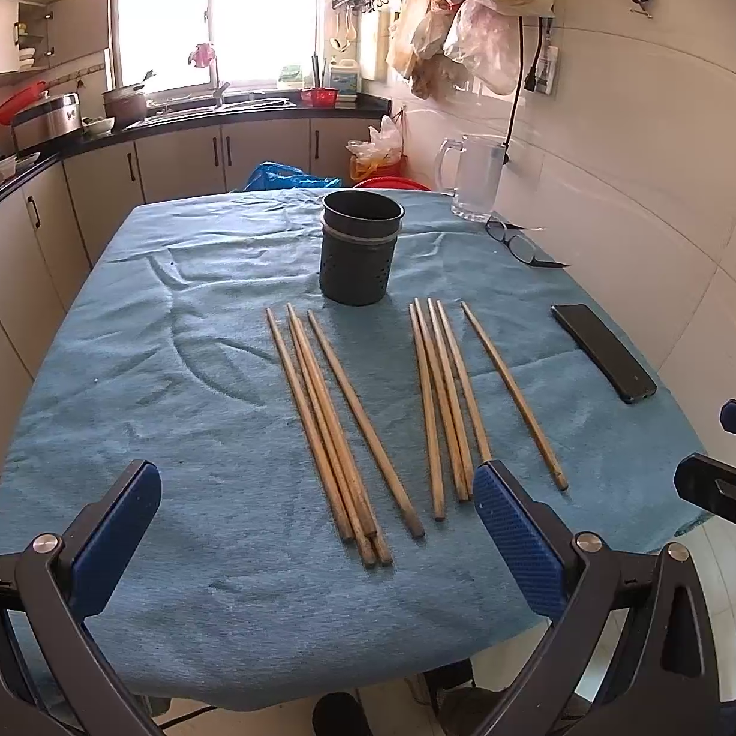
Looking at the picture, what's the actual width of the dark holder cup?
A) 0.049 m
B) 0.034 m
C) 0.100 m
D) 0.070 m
D
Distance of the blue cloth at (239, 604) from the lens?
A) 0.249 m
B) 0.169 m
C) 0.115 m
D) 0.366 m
B
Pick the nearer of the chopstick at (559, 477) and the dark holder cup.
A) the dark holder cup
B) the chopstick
B
